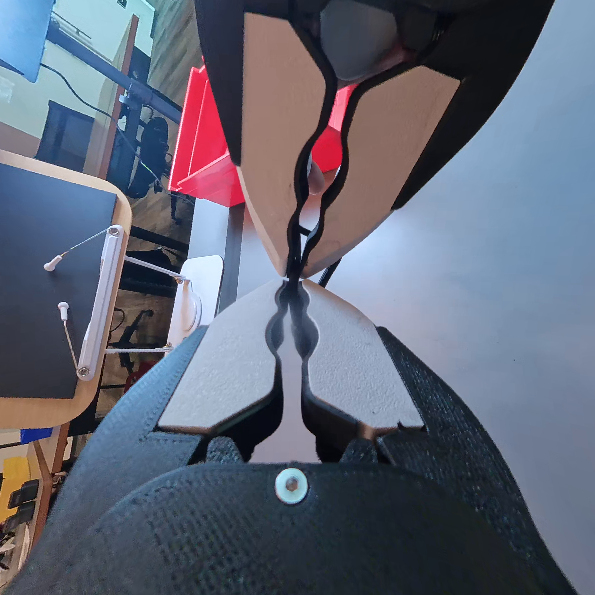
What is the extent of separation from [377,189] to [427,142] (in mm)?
20

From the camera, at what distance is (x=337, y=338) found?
90mm

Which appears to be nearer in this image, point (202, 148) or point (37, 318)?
point (37, 318)

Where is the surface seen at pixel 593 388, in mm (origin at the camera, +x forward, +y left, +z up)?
(162, -174, -54)

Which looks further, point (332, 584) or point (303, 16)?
point (303, 16)

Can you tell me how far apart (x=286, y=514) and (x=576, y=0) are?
1.181 ft

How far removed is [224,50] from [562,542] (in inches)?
11.37

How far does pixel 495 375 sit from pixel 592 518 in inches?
3.28

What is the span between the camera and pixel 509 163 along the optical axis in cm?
21.2

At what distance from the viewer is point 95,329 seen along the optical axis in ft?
1.153

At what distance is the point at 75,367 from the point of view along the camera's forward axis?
1.107ft

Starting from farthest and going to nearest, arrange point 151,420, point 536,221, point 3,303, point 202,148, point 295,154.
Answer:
point 202,148, point 3,303, point 536,221, point 295,154, point 151,420

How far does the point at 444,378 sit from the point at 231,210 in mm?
422

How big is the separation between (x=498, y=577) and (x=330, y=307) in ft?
0.255

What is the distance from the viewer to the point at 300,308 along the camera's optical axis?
0.411 feet

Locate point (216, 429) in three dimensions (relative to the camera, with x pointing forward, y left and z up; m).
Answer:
(0.062, 0.019, -0.031)

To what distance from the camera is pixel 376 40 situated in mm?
90

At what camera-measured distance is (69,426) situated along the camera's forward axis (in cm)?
132.3

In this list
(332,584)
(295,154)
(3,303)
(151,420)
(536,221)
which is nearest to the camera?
(332,584)

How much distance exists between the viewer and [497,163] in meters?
0.217

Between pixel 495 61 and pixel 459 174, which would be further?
pixel 459 174

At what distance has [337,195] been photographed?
0.104 m

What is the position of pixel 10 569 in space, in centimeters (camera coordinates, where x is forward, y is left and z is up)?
(132.0, 145.9, -137.7)
